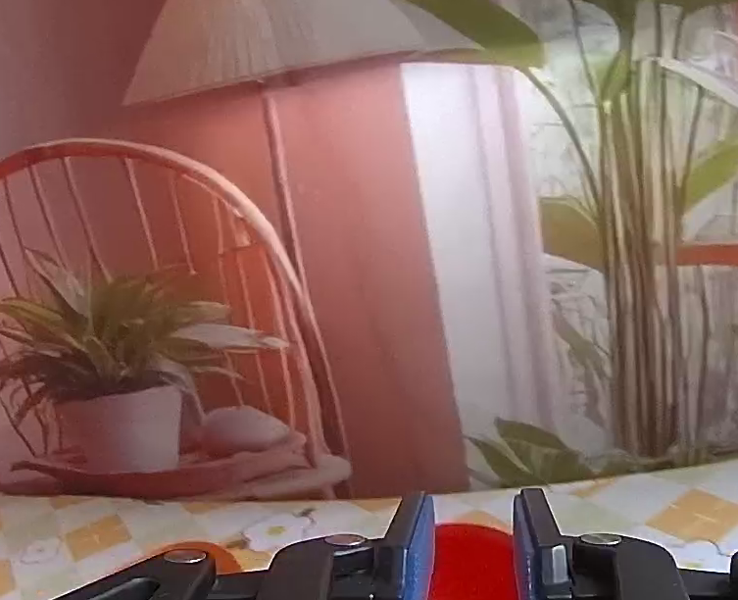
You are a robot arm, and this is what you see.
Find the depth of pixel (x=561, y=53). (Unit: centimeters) About 54.7 centimeters.
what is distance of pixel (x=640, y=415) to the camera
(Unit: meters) Approximately 0.637 meters.
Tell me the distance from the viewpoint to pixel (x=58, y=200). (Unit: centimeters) Looks like 60.3 centimeters.
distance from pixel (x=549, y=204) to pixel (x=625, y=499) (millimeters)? Just about 247 millimeters.
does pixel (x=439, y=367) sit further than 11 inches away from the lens yes
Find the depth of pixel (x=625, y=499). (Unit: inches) 19.4 inches.
